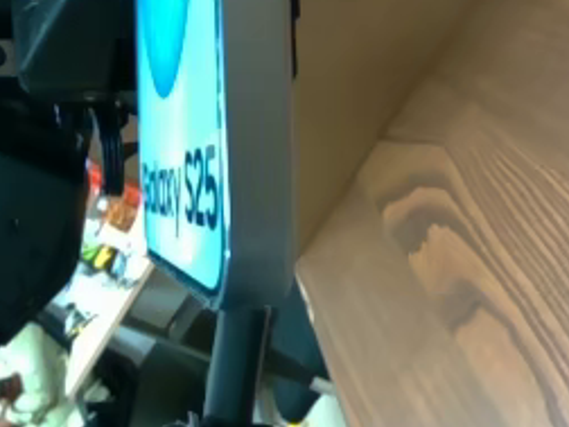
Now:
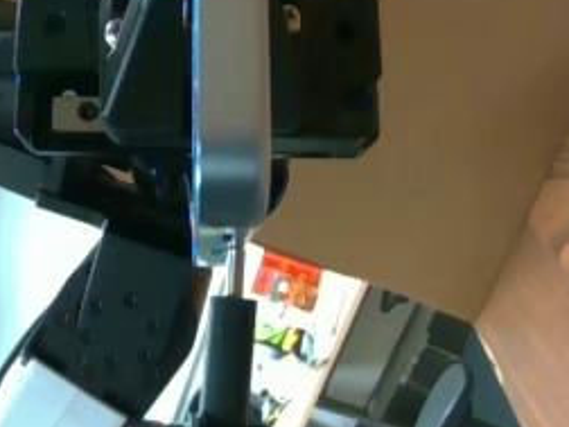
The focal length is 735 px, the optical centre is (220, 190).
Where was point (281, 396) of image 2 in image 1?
[87, 311]
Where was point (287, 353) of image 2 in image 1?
[99, 270]
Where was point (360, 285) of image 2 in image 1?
hidden
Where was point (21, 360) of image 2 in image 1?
out of view
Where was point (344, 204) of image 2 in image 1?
hidden
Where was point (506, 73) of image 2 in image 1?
[363, 35]
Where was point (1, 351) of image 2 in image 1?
out of view
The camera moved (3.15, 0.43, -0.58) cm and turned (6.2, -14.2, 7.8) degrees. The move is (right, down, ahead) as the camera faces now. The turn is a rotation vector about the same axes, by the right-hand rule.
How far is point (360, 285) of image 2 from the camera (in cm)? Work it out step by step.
Same point in image 1: hidden, so can't triangulate
Depth ≈ 193.1 cm
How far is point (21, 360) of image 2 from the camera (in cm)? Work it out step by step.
Same point in image 1: out of view, so can't triangulate
Depth ≈ 29.8 cm
